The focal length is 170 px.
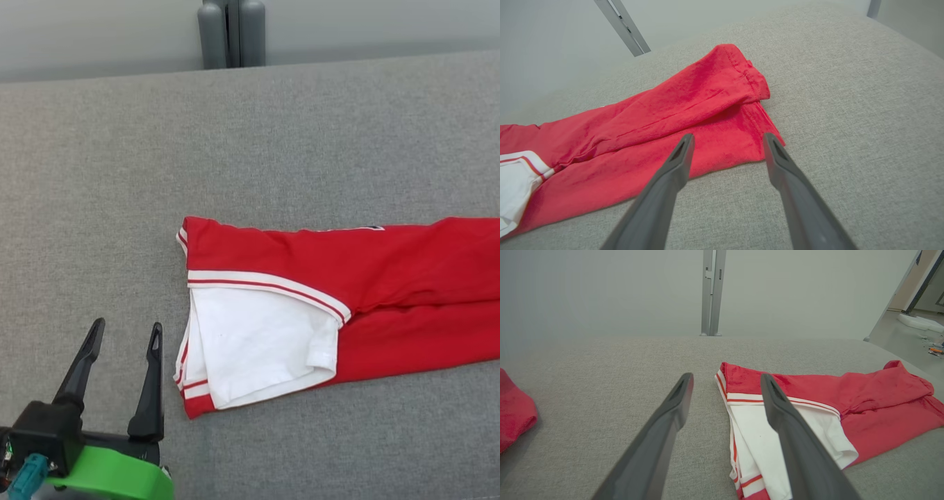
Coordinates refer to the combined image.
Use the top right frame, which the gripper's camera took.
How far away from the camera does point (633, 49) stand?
2.294 ft

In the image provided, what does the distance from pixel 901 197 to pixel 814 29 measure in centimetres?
26.4

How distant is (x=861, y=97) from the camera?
0.182m

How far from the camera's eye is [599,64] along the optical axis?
2.371ft

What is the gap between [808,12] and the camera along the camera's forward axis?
330 millimetres

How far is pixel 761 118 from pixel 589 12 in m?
0.755

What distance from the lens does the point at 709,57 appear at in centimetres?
20.5

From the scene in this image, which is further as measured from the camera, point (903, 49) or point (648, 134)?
point (903, 49)

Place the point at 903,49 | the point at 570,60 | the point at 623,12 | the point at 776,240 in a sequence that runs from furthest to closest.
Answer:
the point at 570,60 → the point at 623,12 → the point at 903,49 → the point at 776,240

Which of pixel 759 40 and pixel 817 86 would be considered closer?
pixel 817 86

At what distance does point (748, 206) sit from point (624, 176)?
0.440 ft

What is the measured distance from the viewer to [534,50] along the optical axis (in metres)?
0.640

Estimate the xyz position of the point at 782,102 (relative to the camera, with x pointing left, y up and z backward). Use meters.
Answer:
(-0.070, 0.026, -0.202)

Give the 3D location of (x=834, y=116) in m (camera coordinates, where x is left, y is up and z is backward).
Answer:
(-0.118, 0.009, -0.177)

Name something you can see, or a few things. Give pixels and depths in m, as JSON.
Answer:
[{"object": "garment", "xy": [673, 104], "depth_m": 0.201}]

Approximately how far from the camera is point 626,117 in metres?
0.201

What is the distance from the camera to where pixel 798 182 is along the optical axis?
7.1cm

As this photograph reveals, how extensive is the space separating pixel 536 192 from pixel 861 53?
1.453ft
